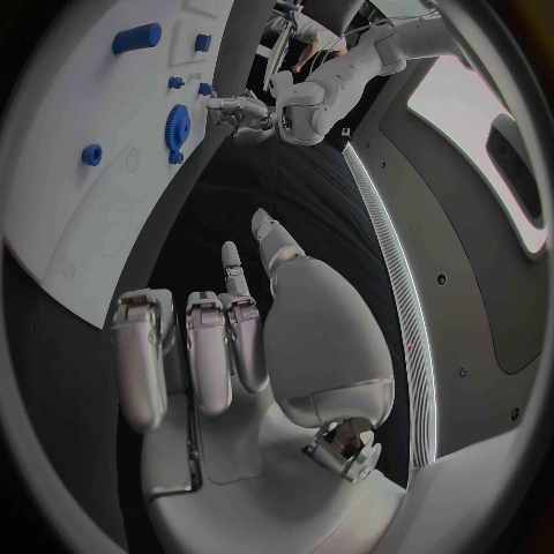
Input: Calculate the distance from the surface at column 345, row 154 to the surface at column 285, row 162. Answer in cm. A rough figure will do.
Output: 205 cm.
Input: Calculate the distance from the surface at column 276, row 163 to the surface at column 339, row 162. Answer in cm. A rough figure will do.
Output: 165 cm.
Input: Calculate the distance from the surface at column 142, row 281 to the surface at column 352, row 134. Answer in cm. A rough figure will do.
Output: 346 cm.
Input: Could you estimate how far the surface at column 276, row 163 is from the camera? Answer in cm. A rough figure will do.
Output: 110 cm.
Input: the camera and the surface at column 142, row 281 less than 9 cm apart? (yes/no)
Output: No.
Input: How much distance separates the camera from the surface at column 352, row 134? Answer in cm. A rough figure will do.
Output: 227 cm.
